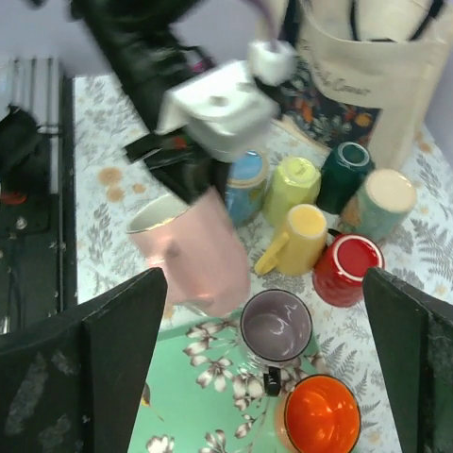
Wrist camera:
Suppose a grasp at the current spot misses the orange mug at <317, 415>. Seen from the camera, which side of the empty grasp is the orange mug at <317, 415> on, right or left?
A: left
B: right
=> B
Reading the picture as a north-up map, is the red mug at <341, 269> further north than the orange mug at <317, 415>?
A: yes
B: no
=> A
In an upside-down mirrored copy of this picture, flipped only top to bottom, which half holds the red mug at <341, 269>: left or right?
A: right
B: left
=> A
